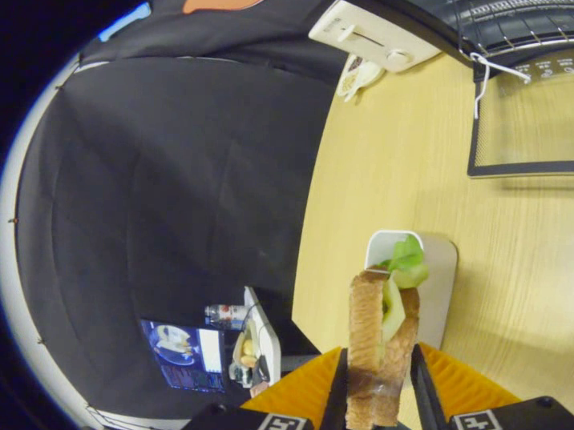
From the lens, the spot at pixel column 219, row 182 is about nine hundred seventy millimetres away.
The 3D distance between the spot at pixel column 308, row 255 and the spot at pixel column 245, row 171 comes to five hundred seventy-four millimetres.
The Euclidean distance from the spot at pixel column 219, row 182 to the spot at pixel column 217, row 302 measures five hundred seventy-nine millimetres.
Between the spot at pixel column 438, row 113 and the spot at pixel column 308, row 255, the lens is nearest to the spot at pixel column 438, row 113.
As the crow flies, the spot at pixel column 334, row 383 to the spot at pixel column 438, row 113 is two hundred eighty-five millimetres.
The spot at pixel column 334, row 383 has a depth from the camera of eighty-eight millimetres.
